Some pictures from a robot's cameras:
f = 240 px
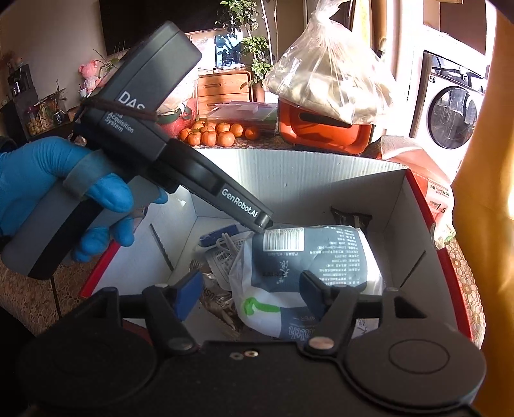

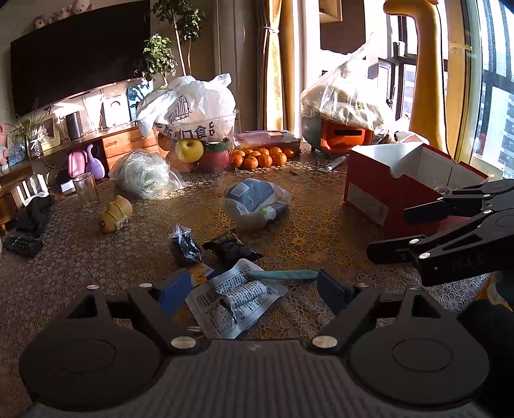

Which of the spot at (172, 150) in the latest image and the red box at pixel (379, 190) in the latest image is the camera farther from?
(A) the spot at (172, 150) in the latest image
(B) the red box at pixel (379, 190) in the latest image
(A) the spot at (172, 150) in the latest image
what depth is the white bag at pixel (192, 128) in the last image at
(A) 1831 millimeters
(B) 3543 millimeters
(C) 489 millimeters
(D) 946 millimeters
(C) 489 millimeters
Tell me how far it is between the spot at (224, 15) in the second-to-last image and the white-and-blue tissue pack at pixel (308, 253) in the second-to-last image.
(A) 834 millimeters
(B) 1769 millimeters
(B) 1769 millimeters
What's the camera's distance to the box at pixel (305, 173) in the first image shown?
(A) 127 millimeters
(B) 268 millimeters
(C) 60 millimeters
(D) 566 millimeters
(B) 268 millimeters
